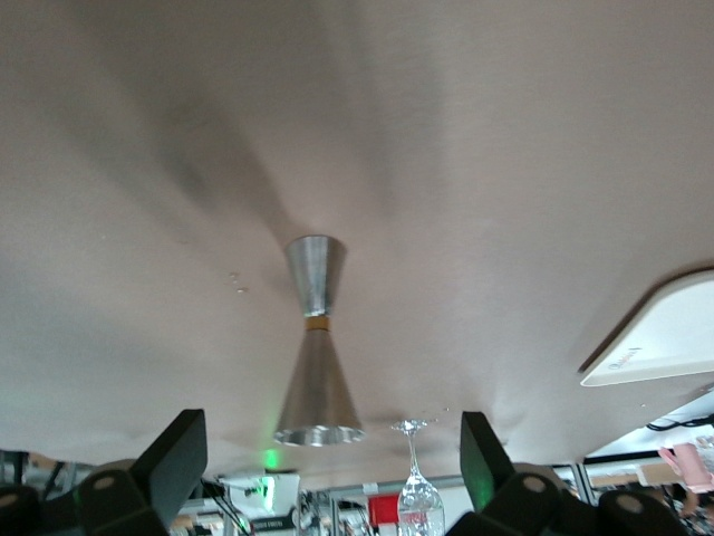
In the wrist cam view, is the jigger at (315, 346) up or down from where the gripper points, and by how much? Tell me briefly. Around 13 millimeters up, I think.
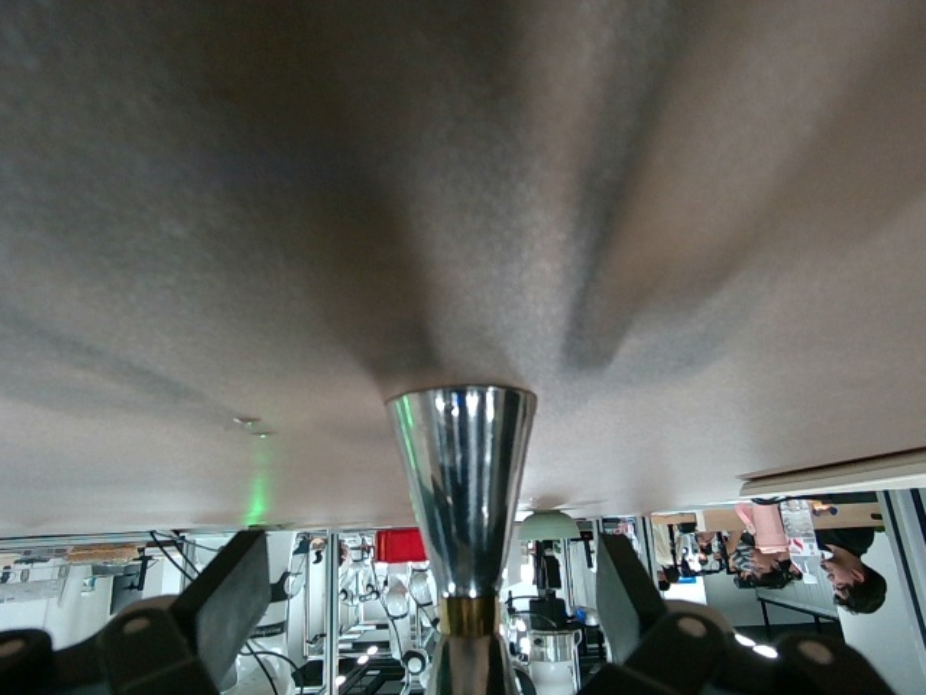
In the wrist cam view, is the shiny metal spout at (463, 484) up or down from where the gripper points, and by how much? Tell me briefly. Around 33 millimeters up, I think.
